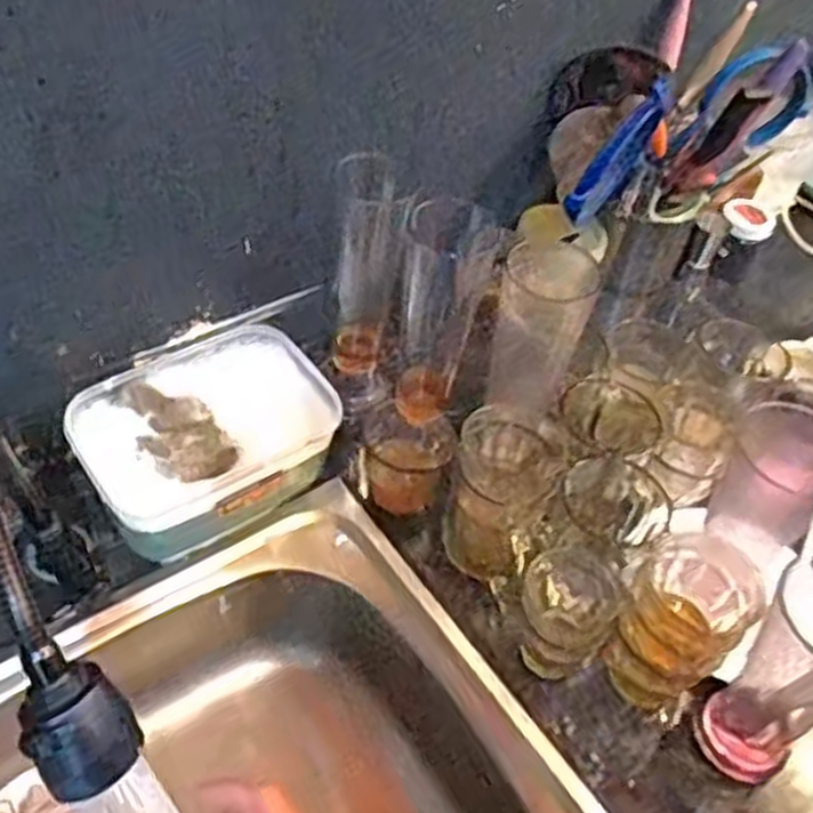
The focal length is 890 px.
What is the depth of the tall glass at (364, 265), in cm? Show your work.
Opposite edges: (370, 152), (360, 375)
Physical size ≈ 18.9 cm
Size in pixels = √((370 - 360)² + (375 - 152)²) = 223 px
Depth = focal length × physical size / size in pixels = 890 × 18.9 / 223 = 75.4 cm
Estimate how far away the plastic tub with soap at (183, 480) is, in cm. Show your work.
Opposite edges: (97, 492), (326, 378)
Physical size ≈ 20.9 cm
Size in pixels = √((326 - 97)² + (492 - 378)²) = 256 px
Depth = focal length × physical size / size in pixels = 890 × 20.9 / 256 = 72.7 cm
